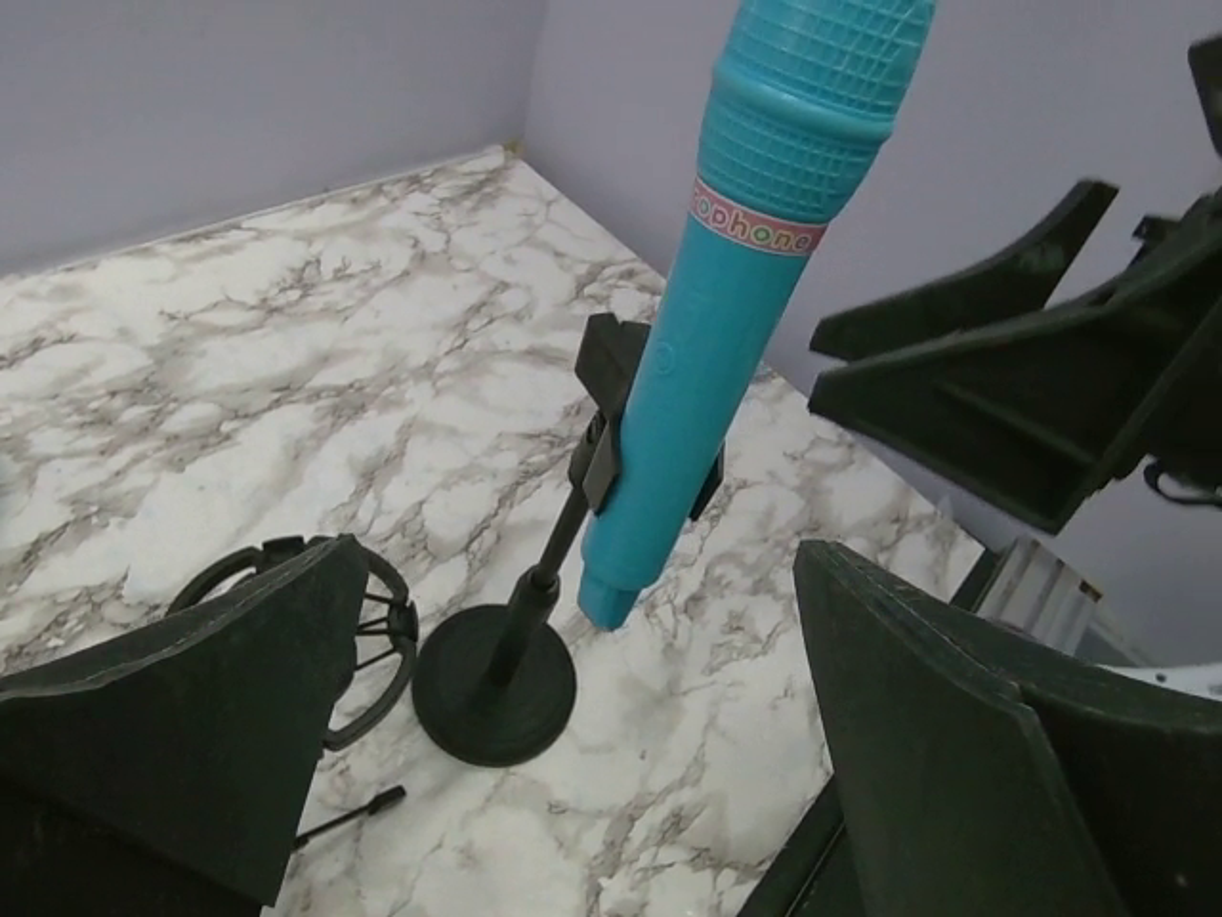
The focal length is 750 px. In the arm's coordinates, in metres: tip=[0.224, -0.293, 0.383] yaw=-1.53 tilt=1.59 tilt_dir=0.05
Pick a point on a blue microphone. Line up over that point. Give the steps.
Blue microphone: at (812, 75)
Going straight down, the gripper lands at: (411, 910)
Error right in the image: about 0.028 m
Error up in the image: about 0.084 m
Image right, in the arm's axes = (cos(yaw), sin(yaw)) = (cos(-1.53), sin(-1.53)) = (0.041, -0.999)
Image up, in the arm's axes = (-sin(yaw), cos(yaw)) = (0.999, 0.041)
Move = error right * image right + error up * image up = 0.028 * (0.041, -0.999) + 0.084 * (0.999, 0.041) = (0.085, -0.025) m
Goal = tip + move = (0.224, -0.293) + (0.085, -0.025) = (0.309, -0.318) m
Length of the move = sqrt(0.085^2 + (-0.025)^2) = 0.089 m
Lined up before the move (within 0.02 m)? 0.089 >= 0.02, so no
